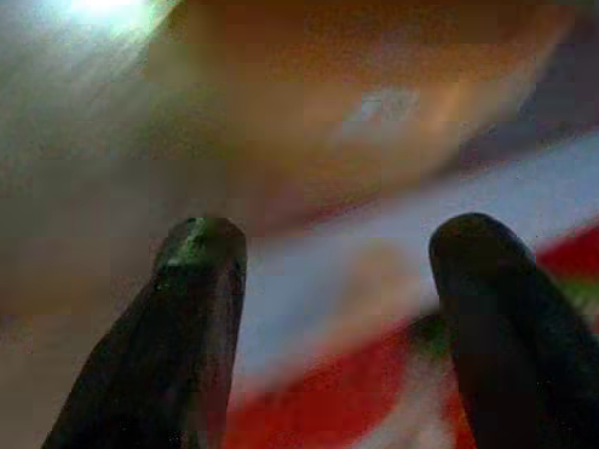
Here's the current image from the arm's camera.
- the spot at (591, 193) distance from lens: 187 millimetres
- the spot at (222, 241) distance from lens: 87 millimetres
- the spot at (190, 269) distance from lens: 76 millimetres
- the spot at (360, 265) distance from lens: 145 millimetres
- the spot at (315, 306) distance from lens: 137 millimetres
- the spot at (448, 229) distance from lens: 101 millimetres
